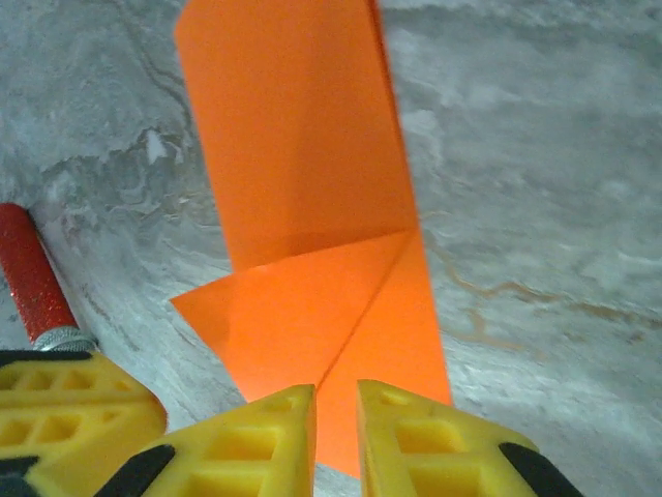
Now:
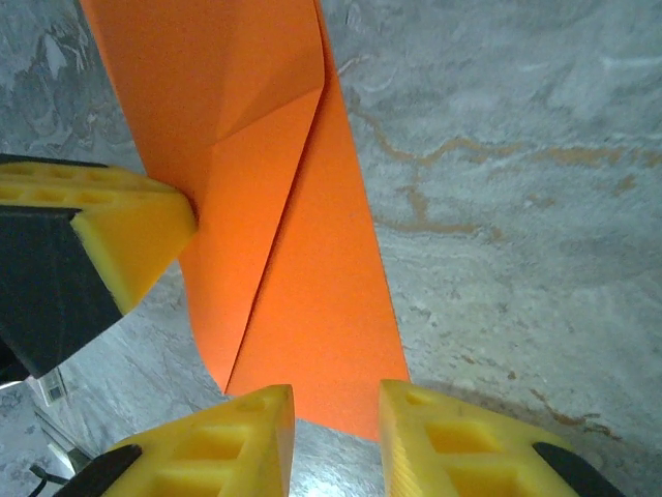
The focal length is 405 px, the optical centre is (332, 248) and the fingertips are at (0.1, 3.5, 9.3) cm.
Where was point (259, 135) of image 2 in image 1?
[346, 249]
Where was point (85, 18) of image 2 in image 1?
[194, 129]
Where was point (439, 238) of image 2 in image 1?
[492, 350]
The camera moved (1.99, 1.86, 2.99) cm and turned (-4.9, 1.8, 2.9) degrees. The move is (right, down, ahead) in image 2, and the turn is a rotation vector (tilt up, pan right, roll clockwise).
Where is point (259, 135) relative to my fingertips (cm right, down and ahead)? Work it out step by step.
Match in image 1: (346, 249)
Lens distortion: small
With the camera's turn undone = (346, 249) rotated by (4.9, -1.8, -2.9) degrees = (332, 214)
Parallax in y = 214 - 135 = 79 px
Pixels from centre = 214 - 248 = -34 px
Depth = (focal length · move down - pixels from centre · move ahead) / parallax = (405 · 1.86 - (-34) · 2.99) / 79 = (753.3 - (-101.66)) / 79 = 854.96 / 79 = 10.8 cm
Right of the camera = (x - centre x) · depth / focal length = (259 - 332) · 10.8 / 405 = -1.9 cm
Down from the camera = (y - centre y) · depth / focal length = (135 - 248) · 10.8 / 405 = -3.0 cm
From the fingertips = (right, down, depth) - fingertips = (-1.9, -3.0, 10.8) - (0.1, 3.5, 9.3) = (-2.0, -6.5, 1.5) cm
Would the fingertips close on that exact spot? no
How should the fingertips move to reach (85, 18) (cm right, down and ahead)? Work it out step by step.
Match in image 1: (194, 129)
Lens distortion: small
With the camera's turn undone = (194, 129) rotated by (4.9, -1.8, -2.9) degrees = (168, 97)
Parallax in x = 168 - 85 = 83 px
Pixels from centre = 168 - 332 = -164 px
Depth = (focal length · move right - pixels from centre · move ahead) / parallax = (405 · 1.99 - (-164) · 2.99) / 83 = (805.95 - (-490.36)) / 83 = 1296.31 / 83 = 15.6 cm
Right of the camera ≈ -9.6 cm
Down from the camera ≈ -9.0 cm
From the fingertips = (right, down, depth) - fingertips = (-9.6, -9.0, 15.6) - (0.1, 3.5, 9.3) = (-9.7, -12.5, 6.3) cm
Would the fingertips close on that exact spot? no
